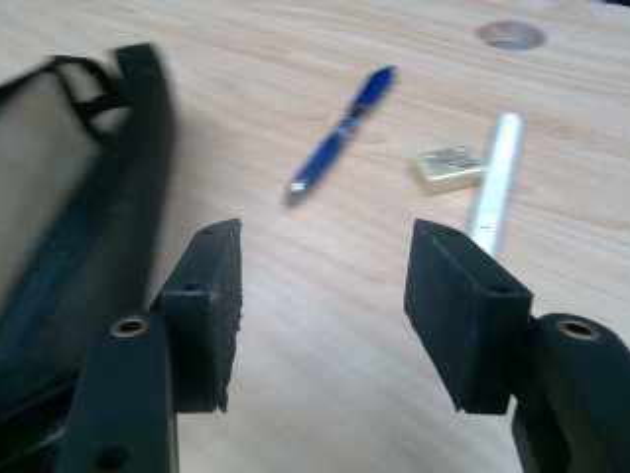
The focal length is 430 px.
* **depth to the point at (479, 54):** 329 mm
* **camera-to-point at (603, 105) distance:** 283 mm
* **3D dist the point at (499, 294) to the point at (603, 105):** 274 mm
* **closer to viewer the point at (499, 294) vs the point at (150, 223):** the point at (499, 294)
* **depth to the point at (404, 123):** 278 mm
